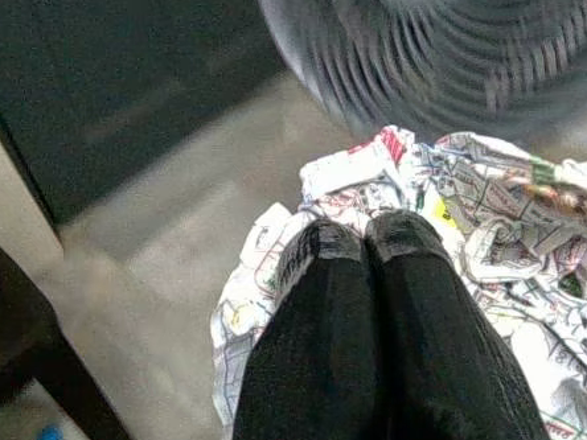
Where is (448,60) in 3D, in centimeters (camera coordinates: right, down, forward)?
(9.4, -9.7, 31.7)

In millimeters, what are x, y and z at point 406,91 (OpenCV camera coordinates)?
(73, -83, 341)

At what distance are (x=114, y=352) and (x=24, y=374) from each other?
430mm

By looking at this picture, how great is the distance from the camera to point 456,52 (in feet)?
1.021

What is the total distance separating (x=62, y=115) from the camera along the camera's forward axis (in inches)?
36.10

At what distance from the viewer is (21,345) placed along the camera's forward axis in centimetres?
43.6

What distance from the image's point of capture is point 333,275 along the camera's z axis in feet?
0.235

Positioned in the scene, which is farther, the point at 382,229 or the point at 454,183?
the point at 454,183

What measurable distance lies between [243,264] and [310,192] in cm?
2.5

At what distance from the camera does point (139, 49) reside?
3.188 feet

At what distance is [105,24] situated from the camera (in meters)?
0.901

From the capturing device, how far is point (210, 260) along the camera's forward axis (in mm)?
971

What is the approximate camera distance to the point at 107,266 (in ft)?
3.210

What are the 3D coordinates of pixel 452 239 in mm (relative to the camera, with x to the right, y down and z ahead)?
(33, 4, 111)

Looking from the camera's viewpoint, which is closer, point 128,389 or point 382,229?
point 382,229

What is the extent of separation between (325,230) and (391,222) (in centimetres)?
1.2

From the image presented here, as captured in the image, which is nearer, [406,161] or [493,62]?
[406,161]

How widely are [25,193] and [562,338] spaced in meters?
0.939

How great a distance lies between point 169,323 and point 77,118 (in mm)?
388

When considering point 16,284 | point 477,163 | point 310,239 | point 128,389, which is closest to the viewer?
point 310,239

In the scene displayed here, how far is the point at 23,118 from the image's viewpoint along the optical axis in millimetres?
869

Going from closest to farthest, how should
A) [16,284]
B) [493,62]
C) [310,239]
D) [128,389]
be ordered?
[310,239] < [493,62] < [16,284] < [128,389]

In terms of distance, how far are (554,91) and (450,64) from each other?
0.062 m
